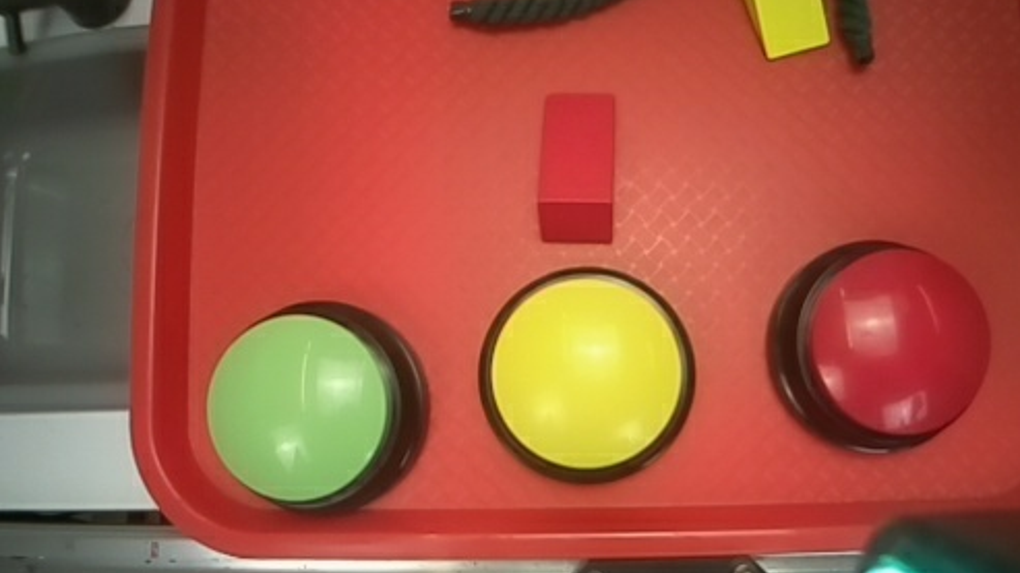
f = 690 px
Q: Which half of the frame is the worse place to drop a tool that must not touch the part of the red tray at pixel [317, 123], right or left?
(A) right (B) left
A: (B)
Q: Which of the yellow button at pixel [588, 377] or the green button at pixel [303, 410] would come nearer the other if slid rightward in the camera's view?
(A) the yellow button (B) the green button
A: (B)
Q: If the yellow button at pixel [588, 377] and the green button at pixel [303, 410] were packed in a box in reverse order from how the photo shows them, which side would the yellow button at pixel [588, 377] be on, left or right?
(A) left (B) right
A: (A)
